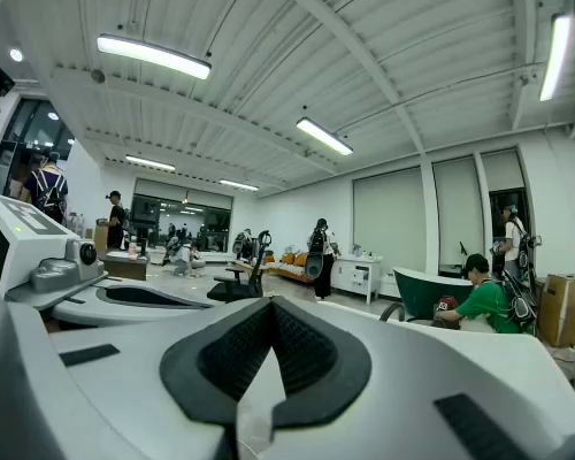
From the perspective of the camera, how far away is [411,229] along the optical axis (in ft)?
9.89

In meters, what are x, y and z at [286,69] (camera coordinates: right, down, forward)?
(0.027, -1.794, 1.485)

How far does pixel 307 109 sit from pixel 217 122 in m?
1.36

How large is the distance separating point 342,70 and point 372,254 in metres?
3.18

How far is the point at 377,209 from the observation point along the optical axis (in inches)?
139.88

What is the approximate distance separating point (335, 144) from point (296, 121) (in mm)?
731

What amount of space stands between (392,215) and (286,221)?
3.17m

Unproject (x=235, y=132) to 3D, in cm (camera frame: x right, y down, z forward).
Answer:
(-94.2, -176.8, 277.6)

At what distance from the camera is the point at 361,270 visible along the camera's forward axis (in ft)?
9.70

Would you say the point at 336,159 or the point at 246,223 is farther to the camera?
the point at 246,223

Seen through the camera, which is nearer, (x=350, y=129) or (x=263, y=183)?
(x=350, y=129)

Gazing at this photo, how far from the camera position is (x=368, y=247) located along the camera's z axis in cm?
365.4

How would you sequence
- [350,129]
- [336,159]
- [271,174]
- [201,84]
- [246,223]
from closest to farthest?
[201,84] < [350,129] < [336,159] < [271,174] < [246,223]

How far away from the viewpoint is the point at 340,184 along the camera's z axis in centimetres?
421.9

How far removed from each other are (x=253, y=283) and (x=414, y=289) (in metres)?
2.29

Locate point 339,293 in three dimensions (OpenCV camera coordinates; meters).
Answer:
(1.097, 1.342, 3.523)

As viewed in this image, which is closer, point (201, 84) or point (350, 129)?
point (201, 84)

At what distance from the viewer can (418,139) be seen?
231.1cm

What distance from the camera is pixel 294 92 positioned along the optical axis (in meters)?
1.85

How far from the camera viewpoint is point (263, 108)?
2166mm

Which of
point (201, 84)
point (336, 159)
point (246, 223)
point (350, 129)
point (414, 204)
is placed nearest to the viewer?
point (201, 84)

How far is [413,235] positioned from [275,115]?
3.27 m

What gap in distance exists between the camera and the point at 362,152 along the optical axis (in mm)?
3300
